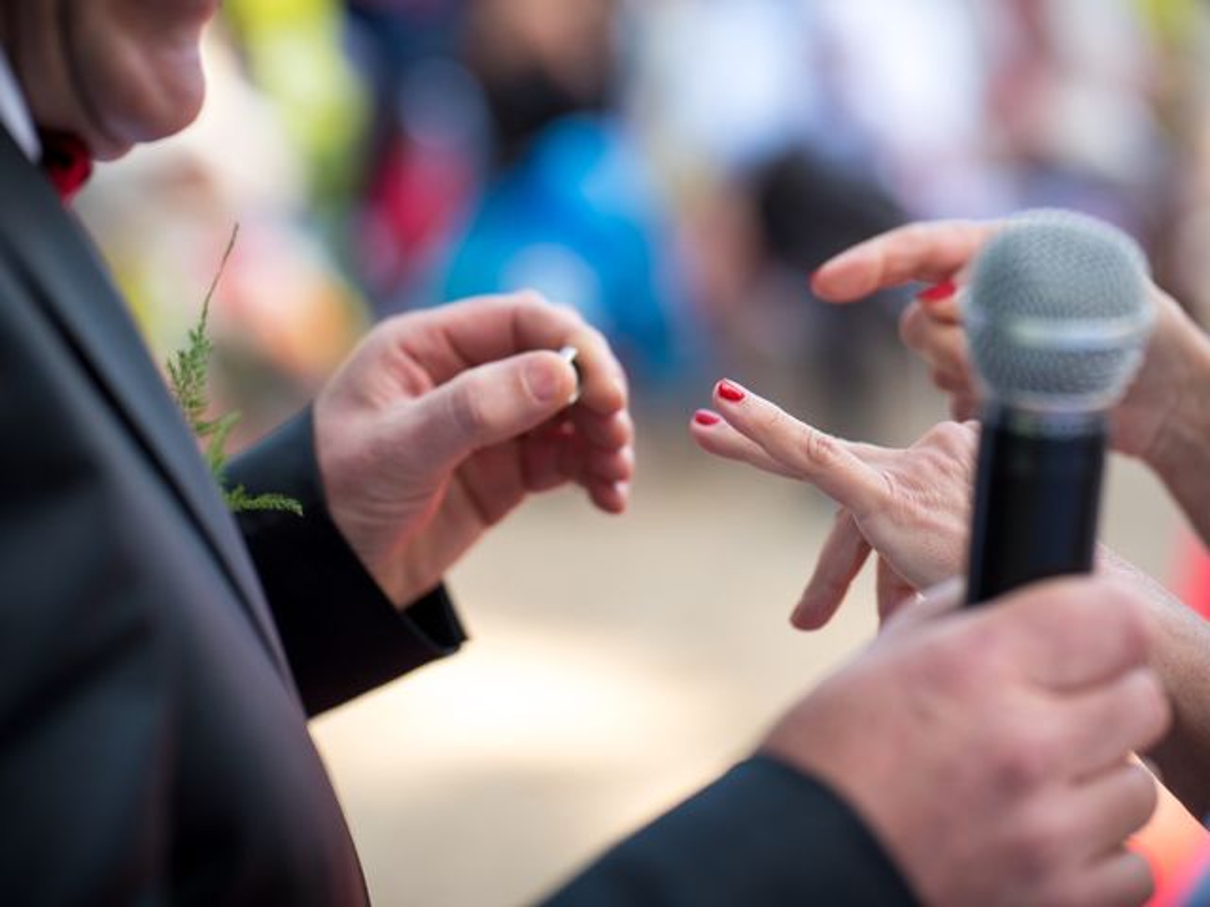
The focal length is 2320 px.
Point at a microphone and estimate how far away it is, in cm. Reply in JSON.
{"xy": [1048, 390], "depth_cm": 62.8}
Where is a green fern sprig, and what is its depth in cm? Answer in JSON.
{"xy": [199, 409], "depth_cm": 84.3}
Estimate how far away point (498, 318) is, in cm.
96.6
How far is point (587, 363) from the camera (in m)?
0.942
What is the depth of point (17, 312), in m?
0.682
